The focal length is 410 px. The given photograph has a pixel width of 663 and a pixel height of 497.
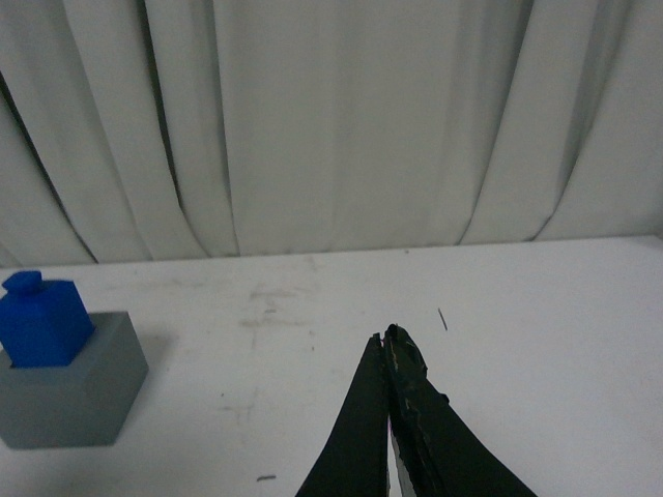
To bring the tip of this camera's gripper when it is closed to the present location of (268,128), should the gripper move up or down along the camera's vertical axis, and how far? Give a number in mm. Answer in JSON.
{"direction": "up", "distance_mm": 172}

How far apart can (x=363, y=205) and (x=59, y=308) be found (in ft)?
1.233

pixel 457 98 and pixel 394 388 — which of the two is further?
pixel 457 98

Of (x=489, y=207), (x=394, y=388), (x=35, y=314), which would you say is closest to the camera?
(x=394, y=388)

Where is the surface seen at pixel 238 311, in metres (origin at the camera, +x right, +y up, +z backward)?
(-0.116, -0.072, -0.514)

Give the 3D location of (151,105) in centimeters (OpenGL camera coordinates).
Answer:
(-20.3, 16.7, -46.2)

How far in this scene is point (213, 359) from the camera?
0.443m

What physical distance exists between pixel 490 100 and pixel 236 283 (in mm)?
402

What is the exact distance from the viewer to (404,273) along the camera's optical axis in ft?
1.894

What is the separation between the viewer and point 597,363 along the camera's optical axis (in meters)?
0.431

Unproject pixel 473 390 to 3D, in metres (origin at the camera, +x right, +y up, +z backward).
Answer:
(0.140, -0.136, -0.405)

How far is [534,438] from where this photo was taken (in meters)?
0.358

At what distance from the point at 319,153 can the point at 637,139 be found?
1.367ft

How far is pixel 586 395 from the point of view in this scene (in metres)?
0.397

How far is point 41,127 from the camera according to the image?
1.552 ft

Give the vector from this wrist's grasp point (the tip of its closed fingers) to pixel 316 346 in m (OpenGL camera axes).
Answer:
(-0.025, -0.081, -0.361)

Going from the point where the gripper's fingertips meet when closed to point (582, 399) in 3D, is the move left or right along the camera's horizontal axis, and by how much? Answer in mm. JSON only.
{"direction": "right", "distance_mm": 233}

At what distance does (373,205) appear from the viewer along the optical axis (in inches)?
22.59

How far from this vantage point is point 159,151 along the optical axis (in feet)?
1.601

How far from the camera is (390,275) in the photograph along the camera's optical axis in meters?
0.575

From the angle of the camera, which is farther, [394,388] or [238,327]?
[238,327]

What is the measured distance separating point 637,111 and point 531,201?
0.160 m

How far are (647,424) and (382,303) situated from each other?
284mm

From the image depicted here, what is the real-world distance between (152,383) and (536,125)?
0.532 meters

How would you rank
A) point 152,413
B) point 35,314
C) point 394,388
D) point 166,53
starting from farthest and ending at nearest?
point 166,53 → point 152,413 → point 35,314 → point 394,388

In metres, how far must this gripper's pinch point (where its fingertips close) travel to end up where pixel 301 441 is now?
0.296
